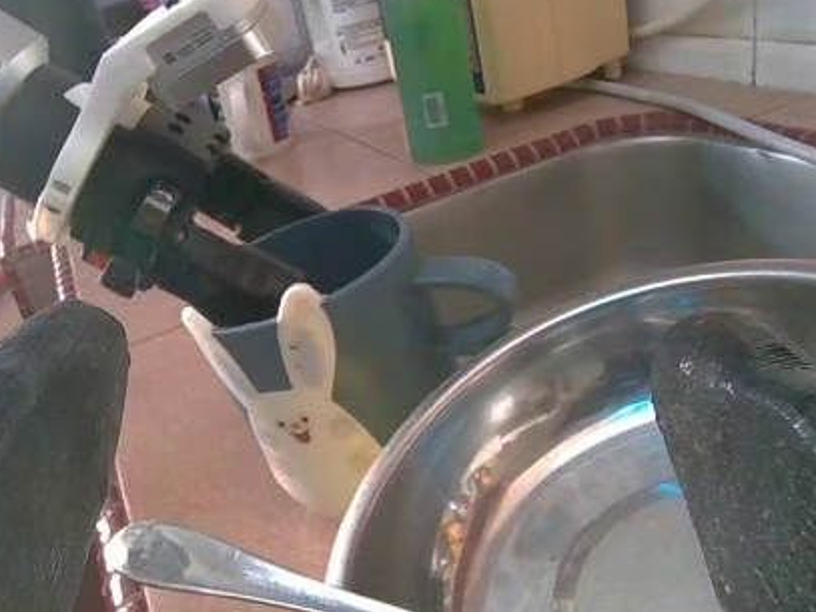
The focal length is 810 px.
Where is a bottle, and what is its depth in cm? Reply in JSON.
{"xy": [426, 17], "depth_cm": 60.4}
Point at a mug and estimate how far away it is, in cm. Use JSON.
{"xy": [393, 287], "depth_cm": 24.9}
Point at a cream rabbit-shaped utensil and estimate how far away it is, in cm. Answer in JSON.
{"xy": [319, 448], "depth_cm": 26.6}
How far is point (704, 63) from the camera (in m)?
0.69
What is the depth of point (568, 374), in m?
0.21
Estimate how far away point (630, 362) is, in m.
0.21
